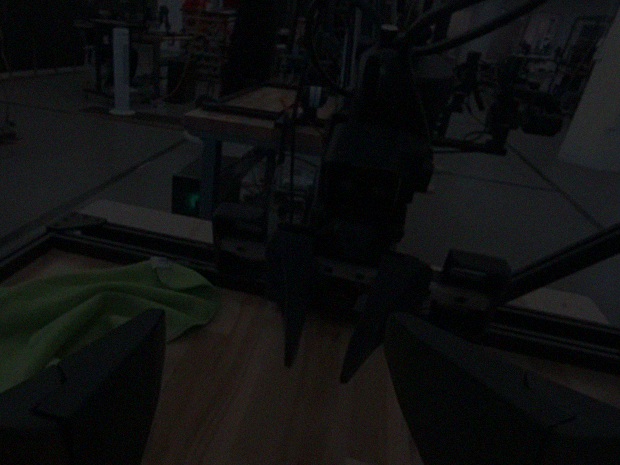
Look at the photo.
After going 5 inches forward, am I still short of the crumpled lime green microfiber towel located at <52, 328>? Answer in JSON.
{"estimate": true}
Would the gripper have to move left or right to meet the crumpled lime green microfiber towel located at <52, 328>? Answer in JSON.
{"estimate": "left"}
